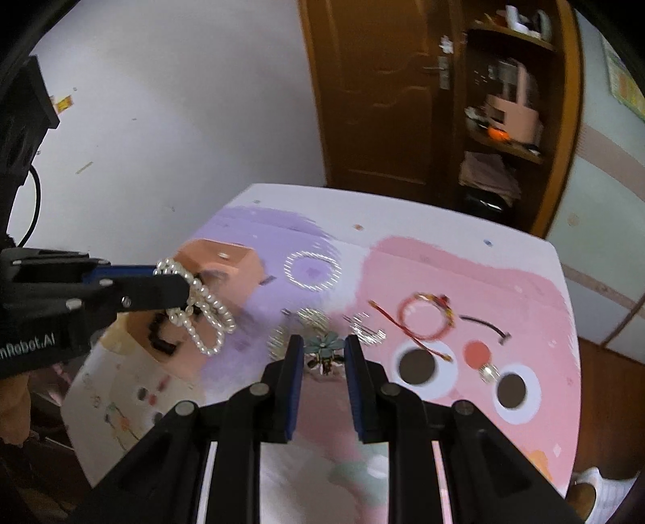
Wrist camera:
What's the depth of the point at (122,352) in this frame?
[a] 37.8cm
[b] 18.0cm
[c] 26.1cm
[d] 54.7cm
c

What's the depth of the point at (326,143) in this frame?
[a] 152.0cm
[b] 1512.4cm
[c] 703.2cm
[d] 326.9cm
a

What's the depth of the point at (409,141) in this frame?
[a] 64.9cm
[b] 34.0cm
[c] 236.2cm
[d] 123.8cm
d

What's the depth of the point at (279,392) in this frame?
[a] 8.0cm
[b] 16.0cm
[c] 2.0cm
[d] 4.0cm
a

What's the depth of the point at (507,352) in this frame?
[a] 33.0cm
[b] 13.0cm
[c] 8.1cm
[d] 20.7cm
d

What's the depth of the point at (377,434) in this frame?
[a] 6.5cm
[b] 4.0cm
a

